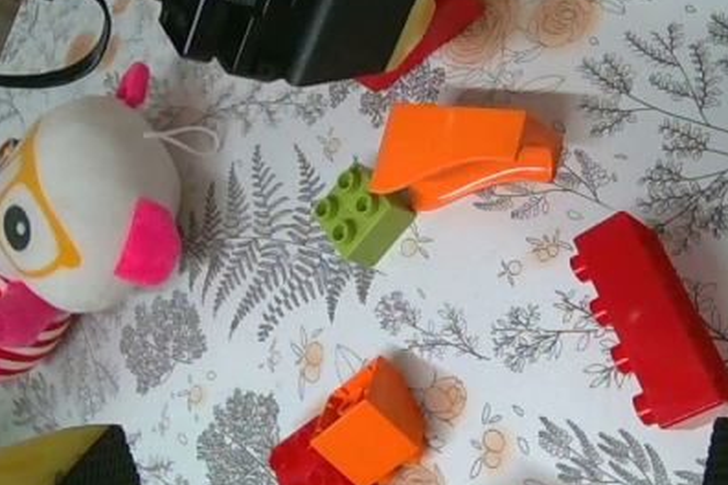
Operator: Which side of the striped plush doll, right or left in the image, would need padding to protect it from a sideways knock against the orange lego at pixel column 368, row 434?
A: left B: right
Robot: B
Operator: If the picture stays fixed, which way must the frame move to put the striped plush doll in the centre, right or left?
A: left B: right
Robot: A
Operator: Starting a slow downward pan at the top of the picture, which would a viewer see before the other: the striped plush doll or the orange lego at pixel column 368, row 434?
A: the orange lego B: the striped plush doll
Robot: B
